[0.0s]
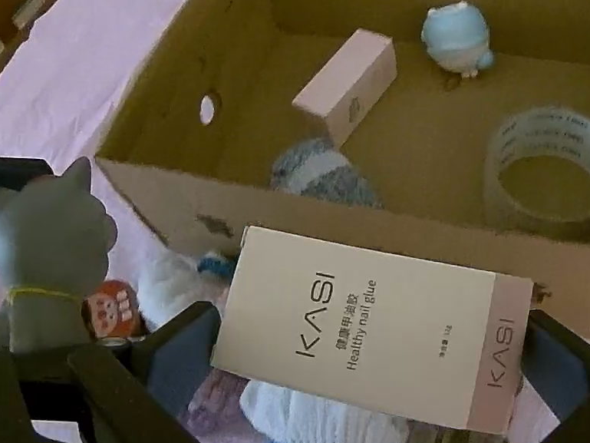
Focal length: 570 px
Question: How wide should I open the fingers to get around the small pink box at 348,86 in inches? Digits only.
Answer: 1.7

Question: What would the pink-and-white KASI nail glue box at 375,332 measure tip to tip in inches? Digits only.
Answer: 2.8

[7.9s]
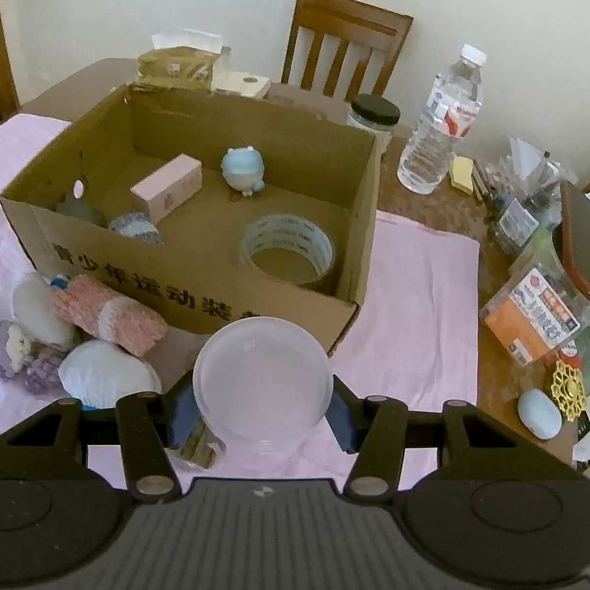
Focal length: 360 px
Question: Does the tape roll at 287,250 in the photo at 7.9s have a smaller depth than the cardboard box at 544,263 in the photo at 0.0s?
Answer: Nope.

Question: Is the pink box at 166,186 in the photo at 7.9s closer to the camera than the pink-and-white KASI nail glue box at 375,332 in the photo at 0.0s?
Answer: Nope.

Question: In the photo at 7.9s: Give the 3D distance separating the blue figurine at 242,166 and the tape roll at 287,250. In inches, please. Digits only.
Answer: 4.0

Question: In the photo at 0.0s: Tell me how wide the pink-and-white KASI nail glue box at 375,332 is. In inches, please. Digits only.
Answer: 1.5

